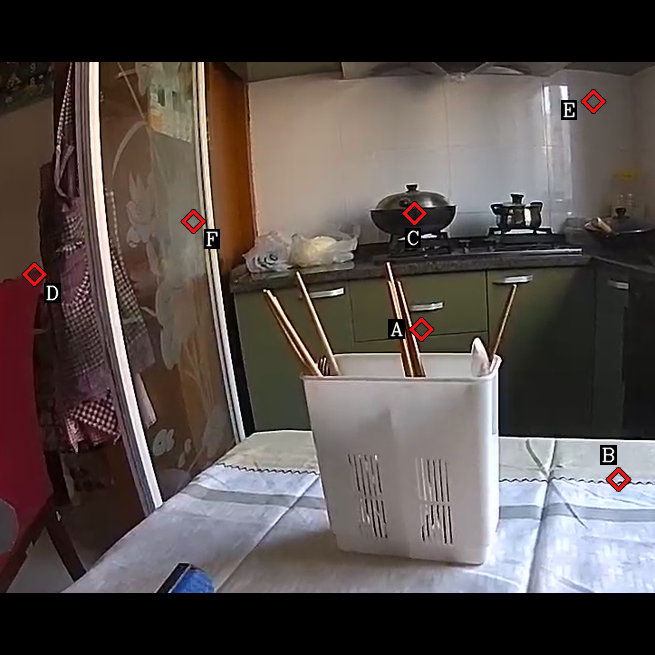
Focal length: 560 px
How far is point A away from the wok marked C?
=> Close to 0.43 m.
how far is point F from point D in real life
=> I'd say 0.58 m.
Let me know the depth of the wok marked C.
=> Estimated at 1.98 m.
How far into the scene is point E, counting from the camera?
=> It's 2.20 m away.
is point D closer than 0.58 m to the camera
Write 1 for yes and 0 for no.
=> 0
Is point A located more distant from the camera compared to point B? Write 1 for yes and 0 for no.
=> 1
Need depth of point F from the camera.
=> The camera is 1.67 m from point F.
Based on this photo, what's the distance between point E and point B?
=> That's roughly 2.28 m.
